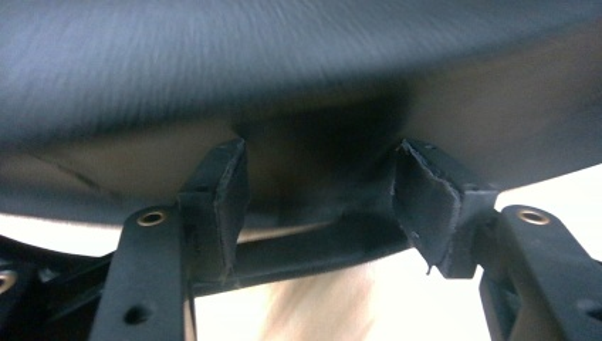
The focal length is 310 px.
| the point at (443,175) camera distance (cm) | 8.2 |
| more distant: the point at (443,166) or the point at (579,162) | point at (579,162) |
| the point at (473,250) distance from viewpoint (cm) | 7.8 |
| distance camera to the point at (286,158) (cm) | 11.9 |
| viewer distance to the point at (342,304) (cm) | 12.8 |
| lens-to-point at (206,299) distance (cm) | 13.1 |
